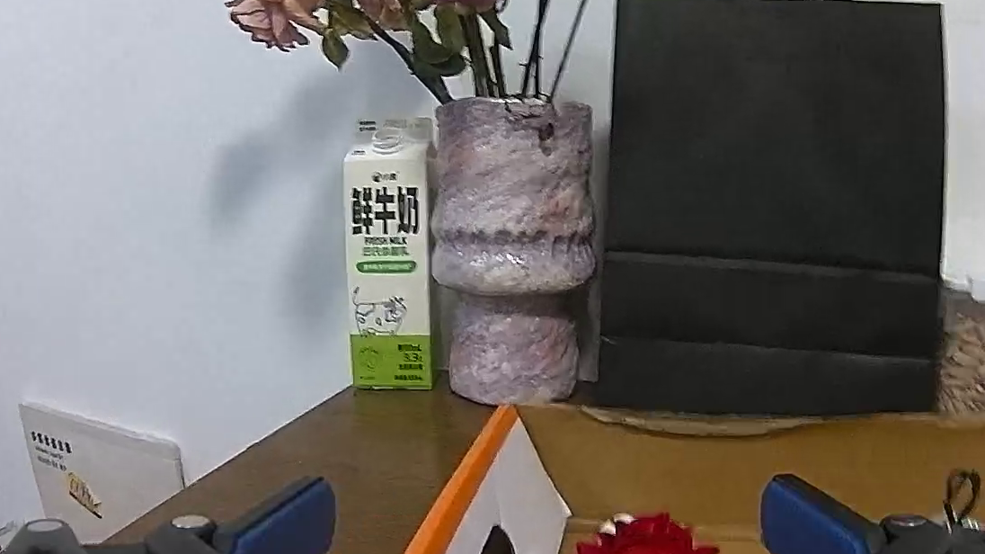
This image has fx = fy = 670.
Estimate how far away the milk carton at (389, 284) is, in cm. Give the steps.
Real span ≈ 23.2 cm
Edges: (388, 121), (390, 387)
Span in pixels = sqrt((390 - 388)^2 + (387 - 121)^2) = 266 px
Distance = focal length * real span / span in pixels = 670 * 23.2 / 266 = 58.4 cm
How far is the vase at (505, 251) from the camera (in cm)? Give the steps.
Real span ≈ 12.5 cm
Edges: (434, 251), (593, 251)
Span in pixels = 593 - 434 = 159 px
Distance = focal length * real span / span in pixels = 670 * 12.5 / 159 = 52.7 cm
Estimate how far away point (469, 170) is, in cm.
49.3
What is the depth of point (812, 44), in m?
0.43
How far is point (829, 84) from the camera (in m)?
0.43
